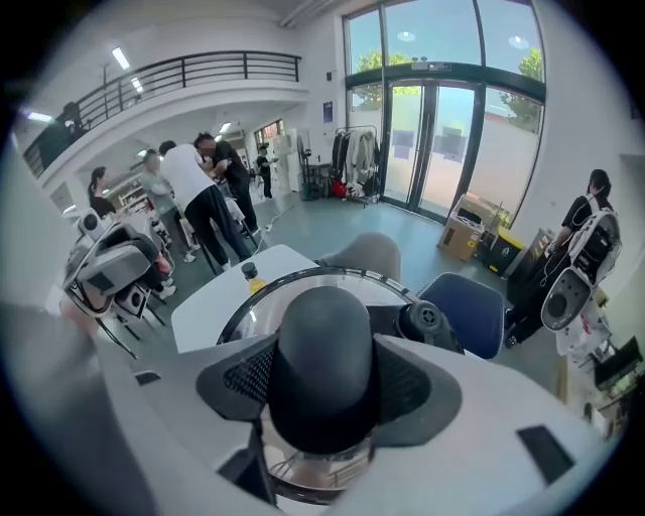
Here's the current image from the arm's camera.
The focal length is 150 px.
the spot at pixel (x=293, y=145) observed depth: 3.7 meters
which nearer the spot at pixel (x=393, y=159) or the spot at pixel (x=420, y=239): the spot at pixel (x=420, y=239)
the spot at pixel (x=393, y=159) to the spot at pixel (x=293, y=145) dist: 2.8 meters
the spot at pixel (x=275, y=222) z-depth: 2.9 meters
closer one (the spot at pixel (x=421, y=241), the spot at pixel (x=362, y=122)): the spot at pixel (x=421, y=241)
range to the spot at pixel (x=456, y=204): 2.2 meters
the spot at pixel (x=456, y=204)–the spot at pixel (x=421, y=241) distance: 1.1 meters
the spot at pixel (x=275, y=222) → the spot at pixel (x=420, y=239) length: 2.6 meters
